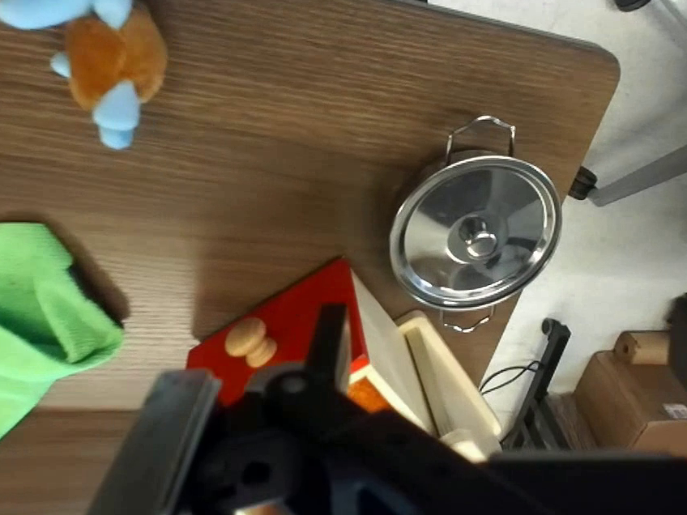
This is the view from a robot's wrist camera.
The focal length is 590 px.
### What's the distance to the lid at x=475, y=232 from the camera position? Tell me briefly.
Roughly 34.7 centimeters.

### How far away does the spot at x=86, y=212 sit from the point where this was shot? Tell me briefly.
Depth: 33.9 centimeters.

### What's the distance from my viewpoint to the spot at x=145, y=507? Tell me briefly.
8.4 centimeters.

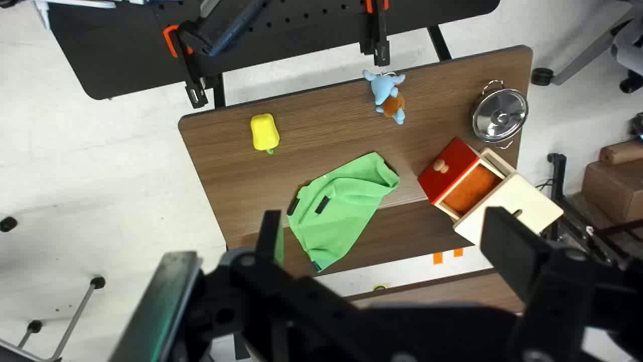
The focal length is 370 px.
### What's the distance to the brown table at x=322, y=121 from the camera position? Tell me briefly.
Roughly 67.4 centimeters.

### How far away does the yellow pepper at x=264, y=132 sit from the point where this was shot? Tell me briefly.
Depth: 64.4 centimeters.

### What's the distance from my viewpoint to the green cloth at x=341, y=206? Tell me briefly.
77.7 centimeters.

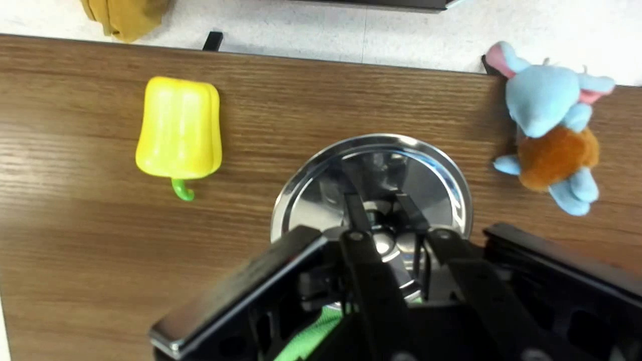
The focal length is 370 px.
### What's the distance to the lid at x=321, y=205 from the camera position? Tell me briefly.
Roughly 19.6 centimeters.

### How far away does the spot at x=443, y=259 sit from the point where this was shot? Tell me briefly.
Depth: 11.1 centimeters.

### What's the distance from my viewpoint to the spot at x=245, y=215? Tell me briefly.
27.6 centimeters.

